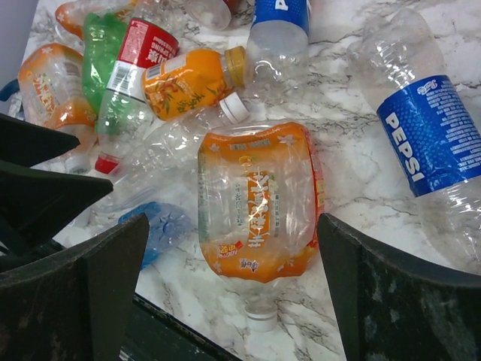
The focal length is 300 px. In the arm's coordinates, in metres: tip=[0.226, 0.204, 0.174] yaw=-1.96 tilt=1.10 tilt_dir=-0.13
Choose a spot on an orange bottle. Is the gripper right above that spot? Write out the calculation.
Orange bottle: at (196, 79)
Going straight down, the gripper lands at: (298, 226)
Offset right in the image ≈ -0.097 m
Offset up in the image ≈ 0.153 m
Image right, in the arm's axes = (cos(yaw), sin(yaw)) = (cos(-1.96), sin(-1.96)) = (-0.379, -0.925)
Image up, in the arm's axes = (-sin(yaw), cos(yaw)) = (0.925, -0.379)
Move = offset right × image right + offset up × image up = -0.097 × (-0.379, -0.925) + 0.153 × (0.925, -0.379) = (0.178, 0.032) m
Target = tip + move = (0.226, 0.204) + (0.178, 0.032) = (0.404, 0.236) m
Distance to move = √(0.178² + 0.032²) = 0.181 m
Lined up (within 0.02 m)? 0.181 ≥ 0.02, so no
